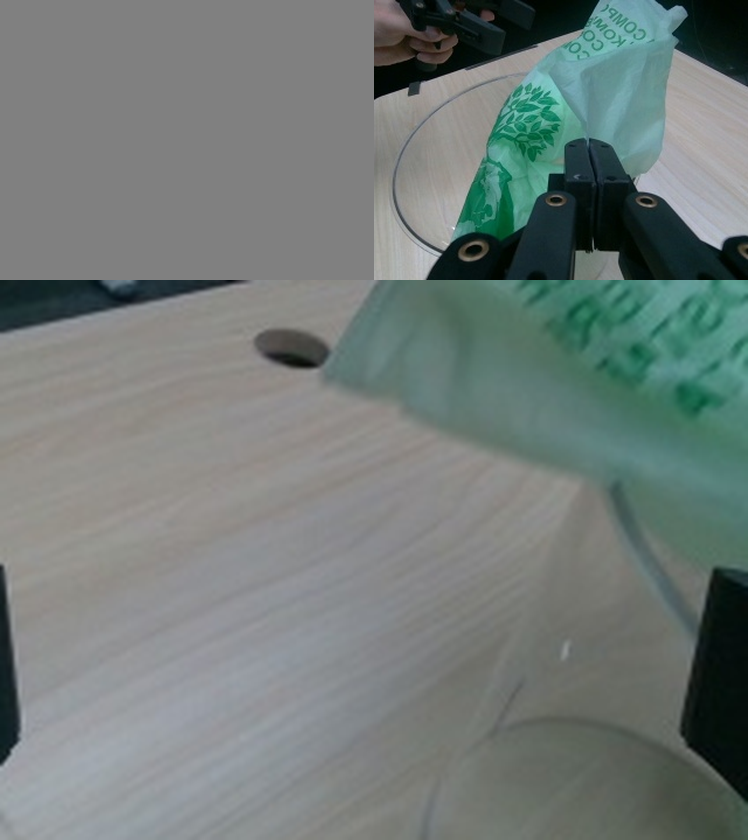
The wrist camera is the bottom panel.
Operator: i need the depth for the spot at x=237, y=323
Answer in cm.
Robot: 48.5
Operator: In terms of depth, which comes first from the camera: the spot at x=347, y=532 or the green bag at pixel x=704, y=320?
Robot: green bag at pixel x=704, y=320
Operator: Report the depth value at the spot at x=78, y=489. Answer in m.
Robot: 0.342
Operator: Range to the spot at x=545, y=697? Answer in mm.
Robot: 327
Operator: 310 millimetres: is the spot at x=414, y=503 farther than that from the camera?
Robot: yes
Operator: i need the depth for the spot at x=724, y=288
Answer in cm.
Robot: 16.4
